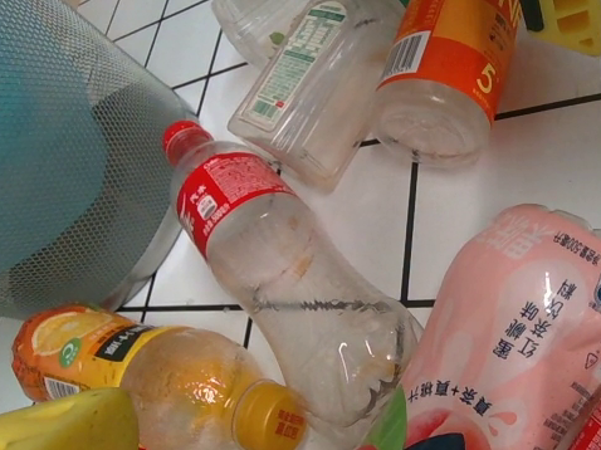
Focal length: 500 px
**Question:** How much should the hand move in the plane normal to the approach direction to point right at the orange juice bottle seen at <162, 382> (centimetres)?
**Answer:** To line the gripper up with the orange juice bottle seen at <162, 382> in its own frame, it should move 10.4 cm to the left and 9.9 cm down.

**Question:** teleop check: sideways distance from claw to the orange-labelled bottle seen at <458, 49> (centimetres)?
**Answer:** Something like 3.5 cm to the right.

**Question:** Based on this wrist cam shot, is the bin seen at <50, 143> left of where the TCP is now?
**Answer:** Yes.

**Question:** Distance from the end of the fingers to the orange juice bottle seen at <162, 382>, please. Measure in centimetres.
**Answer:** About 18.3 cm straight-line.

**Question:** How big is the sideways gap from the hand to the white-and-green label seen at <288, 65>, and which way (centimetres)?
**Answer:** From here, 4.9 cm to the left.

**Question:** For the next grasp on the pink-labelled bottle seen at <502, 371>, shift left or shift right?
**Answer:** Right, that's it.

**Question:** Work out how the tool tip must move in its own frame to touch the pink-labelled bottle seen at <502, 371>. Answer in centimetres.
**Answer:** You'd move 3.8 cm to the right, 3.5 cm down and 5.1 cm forward.

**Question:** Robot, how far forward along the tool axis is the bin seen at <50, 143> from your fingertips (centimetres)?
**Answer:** About 18.7 cm along the axis.

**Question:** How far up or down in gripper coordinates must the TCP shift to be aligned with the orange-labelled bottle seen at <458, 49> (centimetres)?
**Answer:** Move 4.8 cm up.

